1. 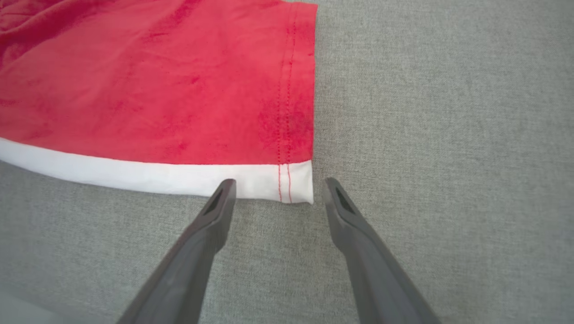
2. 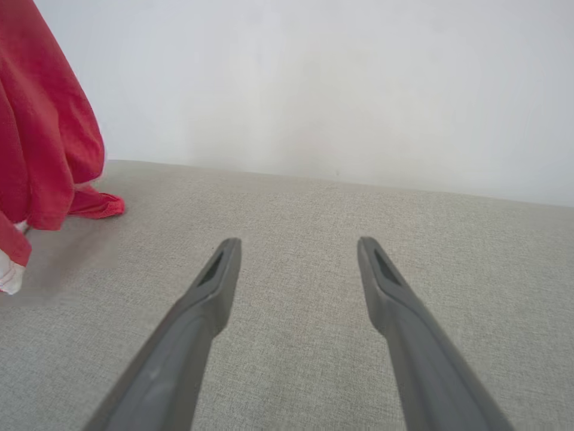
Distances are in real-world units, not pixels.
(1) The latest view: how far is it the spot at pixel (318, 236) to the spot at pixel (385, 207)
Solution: 10.0 cm
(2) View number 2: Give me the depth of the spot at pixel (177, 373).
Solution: 6.2 cm
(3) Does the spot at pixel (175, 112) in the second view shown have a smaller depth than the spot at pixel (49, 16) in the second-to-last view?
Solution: no
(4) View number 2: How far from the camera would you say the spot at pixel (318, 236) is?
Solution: 30.2 cm
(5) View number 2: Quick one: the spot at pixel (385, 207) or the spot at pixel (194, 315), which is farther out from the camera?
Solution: the spot at pixel (385, 207)
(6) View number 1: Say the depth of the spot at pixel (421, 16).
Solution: 14.7 cm
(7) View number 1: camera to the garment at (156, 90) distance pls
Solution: 13.9 cm
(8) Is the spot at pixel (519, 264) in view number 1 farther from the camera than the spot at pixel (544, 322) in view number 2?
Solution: no
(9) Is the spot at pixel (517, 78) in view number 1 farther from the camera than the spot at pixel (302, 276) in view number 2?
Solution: no
